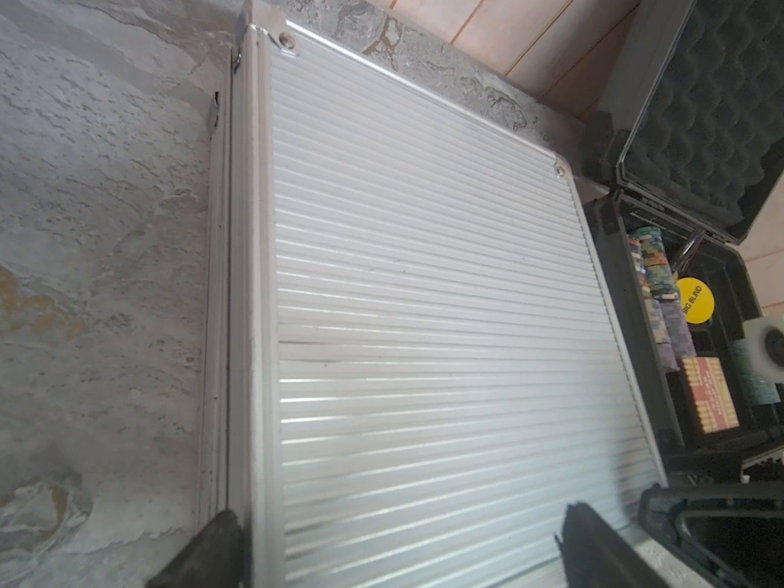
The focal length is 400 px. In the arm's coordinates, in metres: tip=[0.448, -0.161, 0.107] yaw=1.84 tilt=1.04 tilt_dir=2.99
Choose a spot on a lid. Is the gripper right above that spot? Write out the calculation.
Lid: pixel (432, 333)
Where the gripper would land: (363, 519)
Gap right in the picture ~ 0.024 m
Gap up in the picture ~ 0.054 m
Picture right, in the arm's axes = (cos(yaw), sin(yaw)) = (cos(1.84), sin(1.84)) = (-0.266, 0.964)
Picture up, in the arm's axes = (-sin(yaw), cos(yaw)) = (-0.964, -0.266)
Move = gap right * picture right + gap up * picture up = 0.024 * (-0.266, 0.964) + 0.054 * (-0.964, -0.266) = (-0.058, 0.009) m
Target = tip + move = (0.448, -0.161) + (-0.058, 0.009) = (0.390, -0.152) m
Length of the move = sqrt((-0.058)**2 + 0.009**2) = 0.059 m
Lined up (within 0.02 m)? 0.059 >= 0.02, so no
